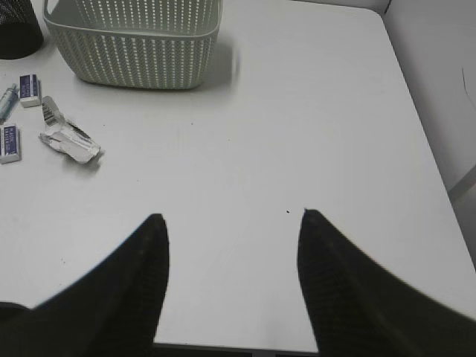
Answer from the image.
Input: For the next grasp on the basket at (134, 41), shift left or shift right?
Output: Left
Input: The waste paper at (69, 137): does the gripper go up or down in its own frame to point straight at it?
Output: Down
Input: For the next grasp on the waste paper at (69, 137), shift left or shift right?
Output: Left
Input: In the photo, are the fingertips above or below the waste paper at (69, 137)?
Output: Below
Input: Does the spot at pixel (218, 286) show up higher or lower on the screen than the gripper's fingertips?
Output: Lower
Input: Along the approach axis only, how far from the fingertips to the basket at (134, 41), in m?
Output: 0.334 m
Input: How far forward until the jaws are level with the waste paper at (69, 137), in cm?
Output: 29.5 cm
